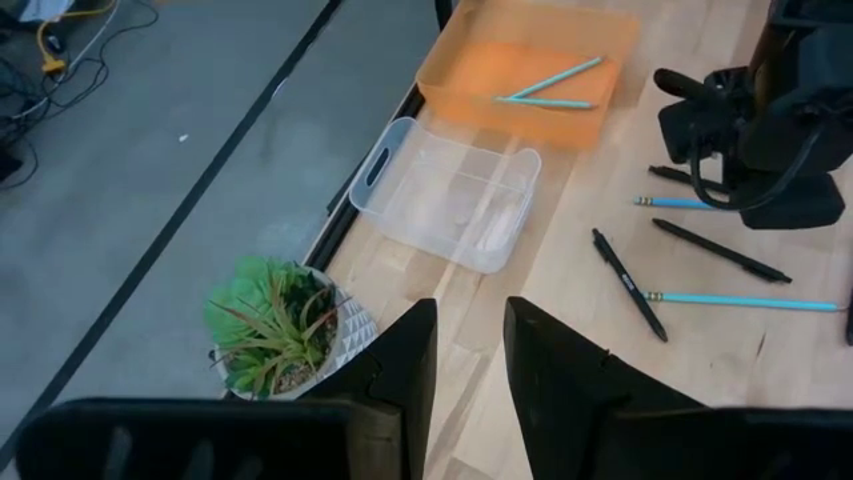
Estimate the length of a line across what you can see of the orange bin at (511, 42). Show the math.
Physical span ≈ 26.1 cm
Opposite edges: (434, 46), (615, 84)
Span in the image = sqrt((615 - 434)^2 + (84 - 46)^2) = 185 px
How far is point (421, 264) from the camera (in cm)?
53.8
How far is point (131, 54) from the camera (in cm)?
233.8
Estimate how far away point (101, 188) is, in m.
1.925
